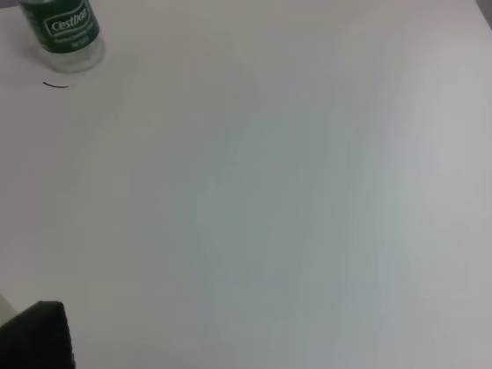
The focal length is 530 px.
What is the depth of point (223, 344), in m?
0.34
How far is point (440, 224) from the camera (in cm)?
40.4
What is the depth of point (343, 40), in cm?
53.3
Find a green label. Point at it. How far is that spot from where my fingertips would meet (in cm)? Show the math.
Where the fingertips would meet: at (294, 344), depth ≈ 12.0 cm
Green label: at (65, 25), depth ≈ 45.2 cm
Ahead = object depth - fingertip depth = 45.2 - 12.0 = 33.2 cm
Right of the fingertips ≈ -18.4 cm
Down from the fingertips ≈ -18.5 cm
Distance = √(ahead² + right² + down²) = √(33.2² + (-18.4)² + (-18.5)²) = 42.2 cm
